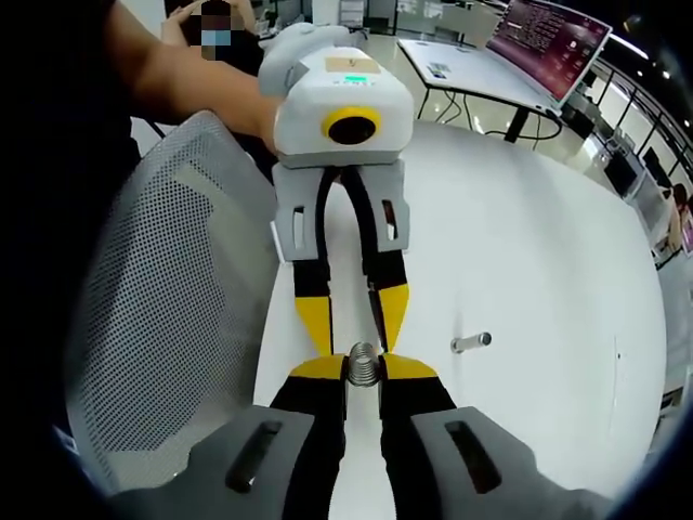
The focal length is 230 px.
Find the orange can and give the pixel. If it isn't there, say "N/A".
N/A
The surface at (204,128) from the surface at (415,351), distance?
I get 29.7 centimetres.
